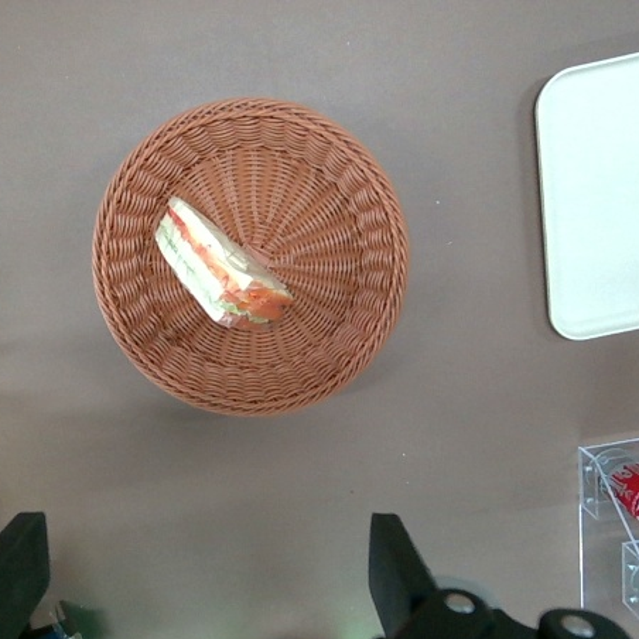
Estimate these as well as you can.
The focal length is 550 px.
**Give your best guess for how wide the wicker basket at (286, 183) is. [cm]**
approximately 28.9 centimetres

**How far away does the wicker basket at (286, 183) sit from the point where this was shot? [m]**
approximately 0.529 metres

